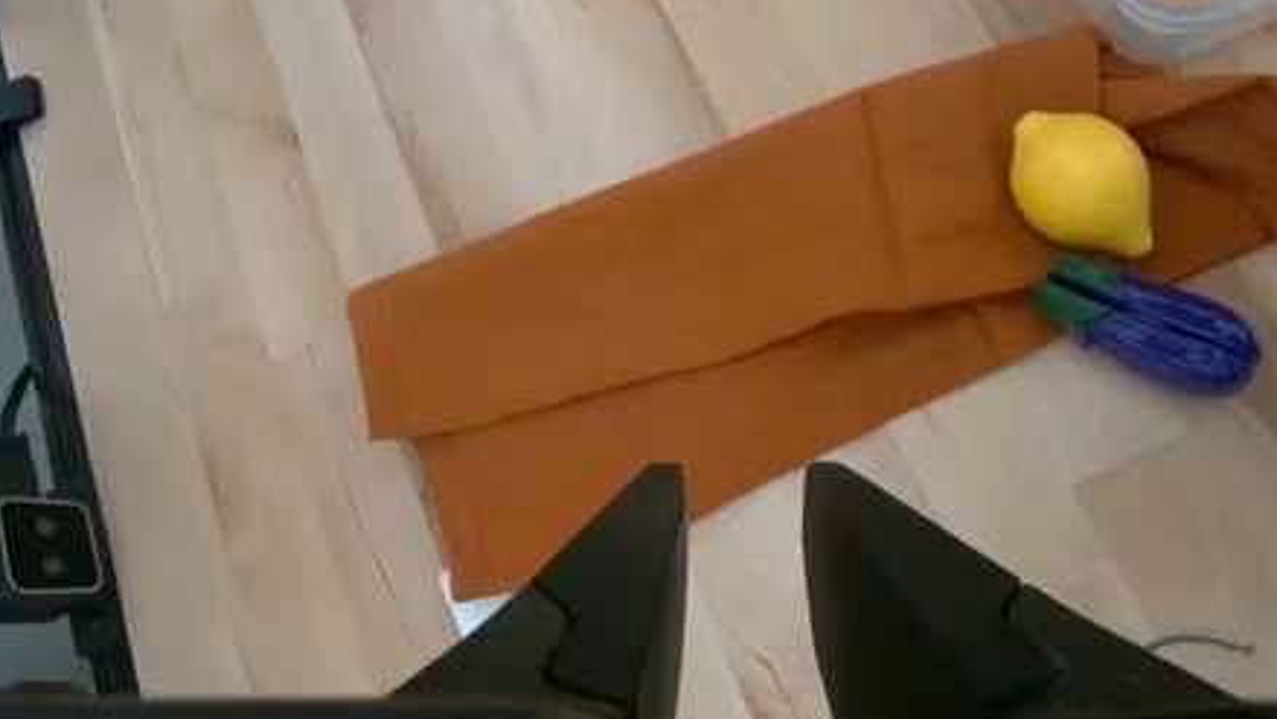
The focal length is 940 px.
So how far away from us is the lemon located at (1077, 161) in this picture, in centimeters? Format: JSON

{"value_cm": 32.9}

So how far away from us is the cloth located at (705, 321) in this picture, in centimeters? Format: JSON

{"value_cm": 37.7}

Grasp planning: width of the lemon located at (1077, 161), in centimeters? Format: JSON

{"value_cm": 4.7}

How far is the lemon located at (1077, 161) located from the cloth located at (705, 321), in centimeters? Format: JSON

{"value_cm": 14.8}

